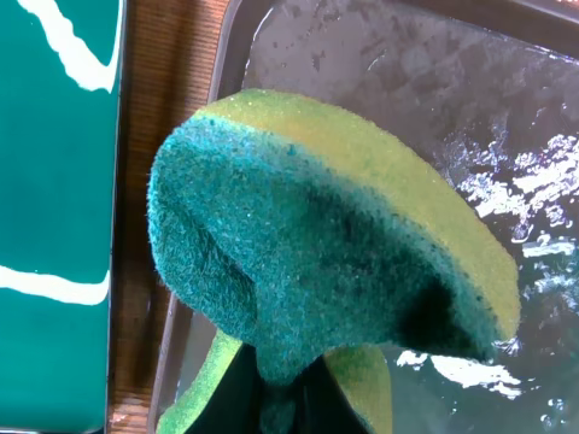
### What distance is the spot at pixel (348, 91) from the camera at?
about 18.1 centimetres

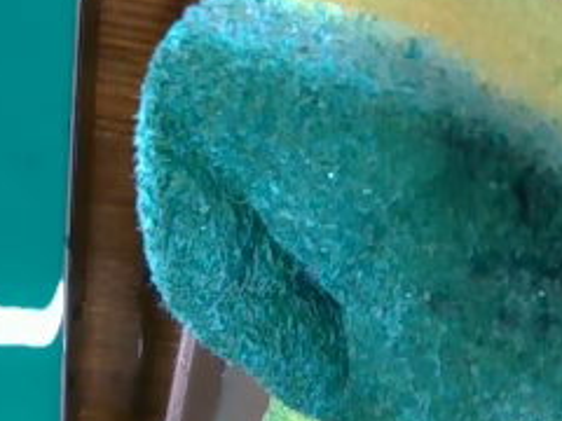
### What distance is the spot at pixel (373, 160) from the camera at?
about 6.8 centimetres

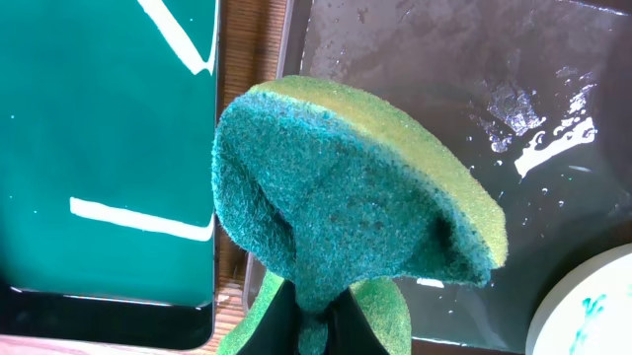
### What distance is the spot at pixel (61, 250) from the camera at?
about 24.1 centimetres

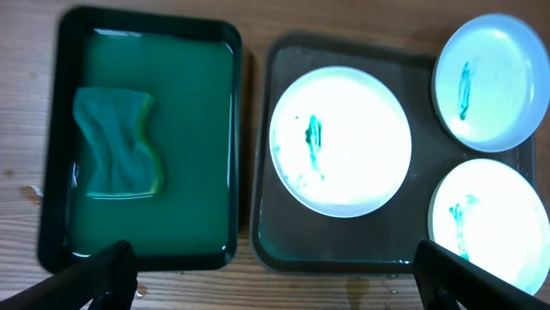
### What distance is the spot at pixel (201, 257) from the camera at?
about 31.2 centimetres

